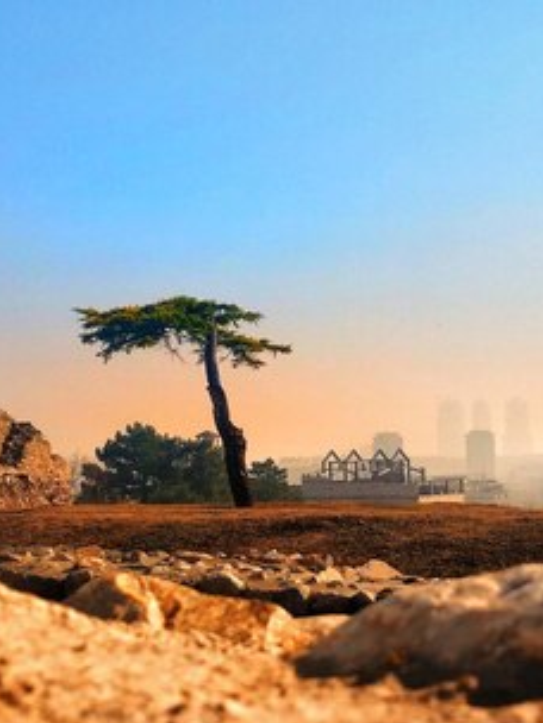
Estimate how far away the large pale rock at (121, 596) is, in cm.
435.5
